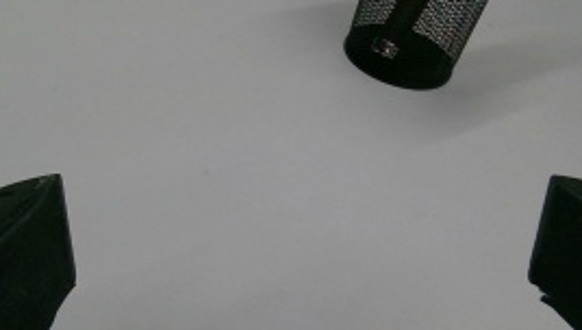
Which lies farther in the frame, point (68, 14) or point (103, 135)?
point (68, 14)

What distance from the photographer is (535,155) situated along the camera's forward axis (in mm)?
312

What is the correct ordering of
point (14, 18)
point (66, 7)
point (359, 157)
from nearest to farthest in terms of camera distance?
point (359, 157), point (14, 18), point (66, 7)

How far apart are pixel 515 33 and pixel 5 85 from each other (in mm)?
422

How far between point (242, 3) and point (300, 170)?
19.5cm

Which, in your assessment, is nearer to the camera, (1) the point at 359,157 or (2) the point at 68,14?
(1) the point at 359,157

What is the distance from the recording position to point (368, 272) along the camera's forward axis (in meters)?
0.214

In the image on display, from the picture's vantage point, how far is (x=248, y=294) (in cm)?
19.3

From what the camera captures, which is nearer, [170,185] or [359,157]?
[170,185]

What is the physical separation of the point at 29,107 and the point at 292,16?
21.8 centimetres

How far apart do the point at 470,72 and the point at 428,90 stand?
0.055 metres

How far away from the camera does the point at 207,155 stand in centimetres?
24.9

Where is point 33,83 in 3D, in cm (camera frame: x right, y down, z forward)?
(-14.6, -4.6, 26.3)

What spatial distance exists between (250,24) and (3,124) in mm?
193

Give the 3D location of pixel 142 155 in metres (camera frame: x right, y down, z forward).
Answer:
(-0.076, -0.005, 0.238)

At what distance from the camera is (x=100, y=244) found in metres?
0.196

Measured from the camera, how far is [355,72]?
1.120ft

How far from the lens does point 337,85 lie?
0.326m

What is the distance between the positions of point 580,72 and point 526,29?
2.83 inches

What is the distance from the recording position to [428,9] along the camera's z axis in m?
0.303

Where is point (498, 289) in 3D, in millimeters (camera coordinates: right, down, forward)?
(97, 59, 222)

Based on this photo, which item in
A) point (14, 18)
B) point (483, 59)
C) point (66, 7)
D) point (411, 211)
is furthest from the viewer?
point (483, 59)

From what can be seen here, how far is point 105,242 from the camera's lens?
19.7 centimetres
